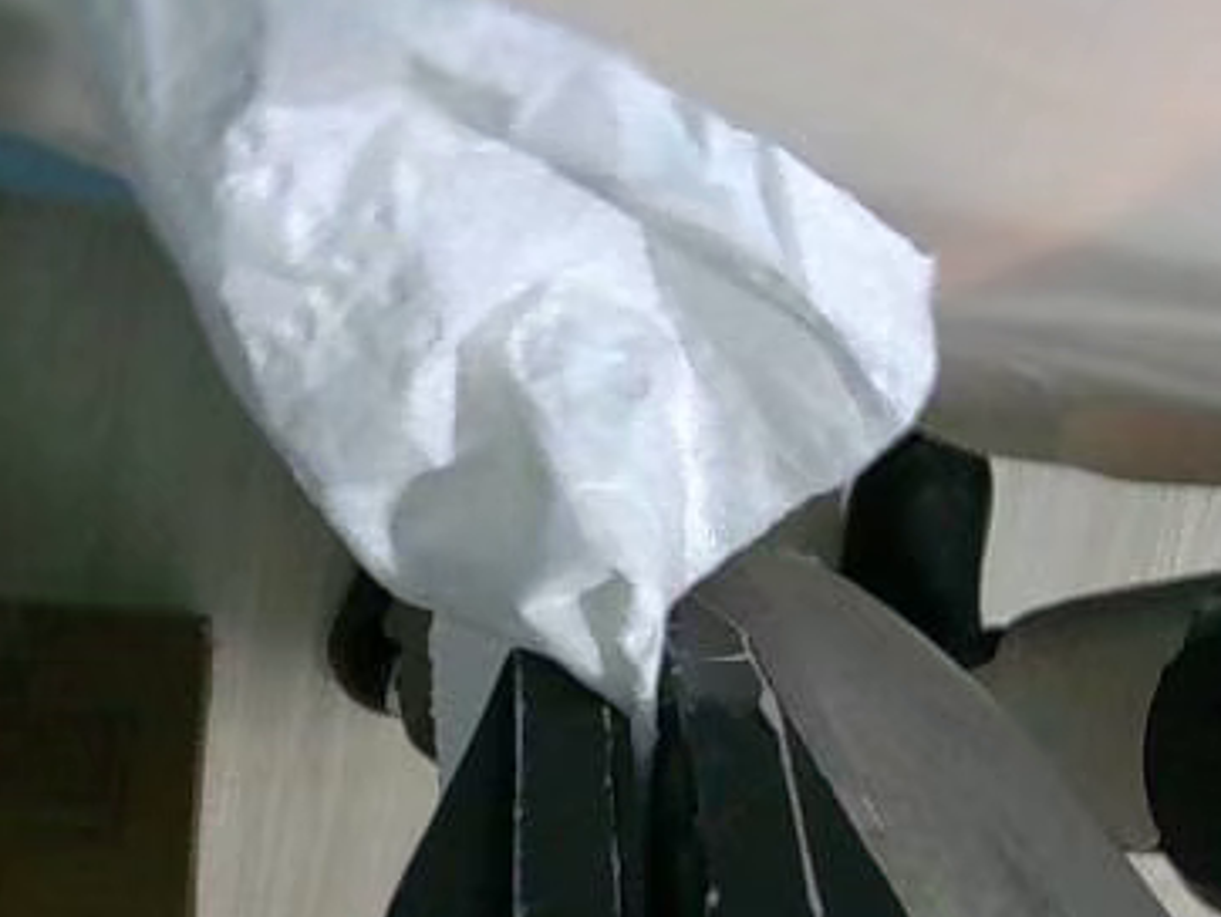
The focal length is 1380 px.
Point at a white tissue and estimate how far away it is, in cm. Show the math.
Location: (558, 332)
Opposite edges: (264, 426), (508, 6)
Size in pixels = √((508 − 264)² + (426 − 6)²) = 486 px
Real size ≈ 3.5 cm
Depth = focal length × real size / size in pixels = 1380 × 3.5 / 486 = 9.9 cm
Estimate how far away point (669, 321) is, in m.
0.10
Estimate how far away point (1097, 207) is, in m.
0.25
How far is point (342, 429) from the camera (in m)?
0.10
